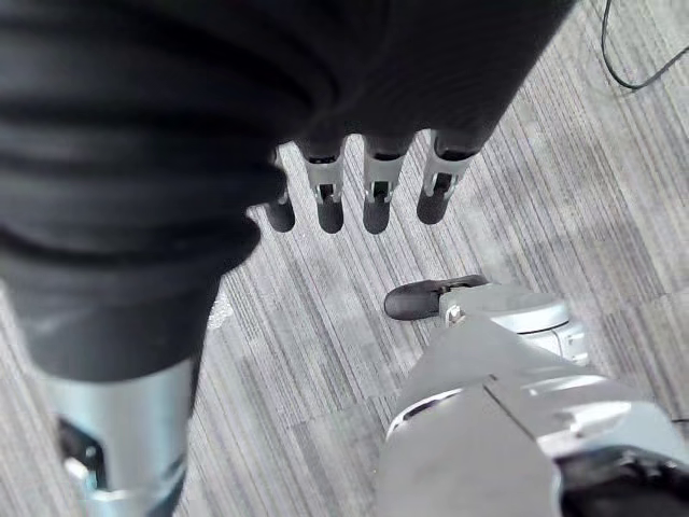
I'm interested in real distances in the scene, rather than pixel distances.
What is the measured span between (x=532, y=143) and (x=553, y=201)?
0.106 metres

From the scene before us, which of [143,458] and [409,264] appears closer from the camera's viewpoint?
[143,458]

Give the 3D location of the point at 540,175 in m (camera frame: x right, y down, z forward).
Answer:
(0.364, -0.171, 0.582)

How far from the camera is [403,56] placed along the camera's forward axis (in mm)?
70

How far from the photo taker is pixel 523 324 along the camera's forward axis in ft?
1.315

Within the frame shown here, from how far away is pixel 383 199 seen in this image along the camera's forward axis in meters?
0.184

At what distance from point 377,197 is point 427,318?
46.5cm

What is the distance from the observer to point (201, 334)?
74mm

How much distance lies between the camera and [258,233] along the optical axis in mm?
73

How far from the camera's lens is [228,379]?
72.4cm

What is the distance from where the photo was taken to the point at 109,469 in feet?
0.240

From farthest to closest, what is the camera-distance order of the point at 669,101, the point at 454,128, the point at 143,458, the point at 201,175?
the point at 669,101, the point at 454,128, the point at 143,458, the point at 201,175

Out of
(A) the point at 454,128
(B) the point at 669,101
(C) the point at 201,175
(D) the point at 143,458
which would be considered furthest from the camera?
(B) the point at 669,101

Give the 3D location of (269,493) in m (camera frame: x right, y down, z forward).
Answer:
(-0.126, 0.476, 0.744)

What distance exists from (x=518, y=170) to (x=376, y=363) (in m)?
0.423

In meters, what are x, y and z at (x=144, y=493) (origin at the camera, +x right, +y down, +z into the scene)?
(-0.042, 0.050, 0.079)

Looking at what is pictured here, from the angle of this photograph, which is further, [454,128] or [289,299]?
[289,299]

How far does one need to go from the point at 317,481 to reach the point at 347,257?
0.473 metres

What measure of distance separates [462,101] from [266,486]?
84.3 centimetres

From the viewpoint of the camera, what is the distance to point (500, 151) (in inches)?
23.23

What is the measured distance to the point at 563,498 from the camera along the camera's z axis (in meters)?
0.100

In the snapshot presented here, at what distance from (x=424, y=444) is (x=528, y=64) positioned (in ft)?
0.443
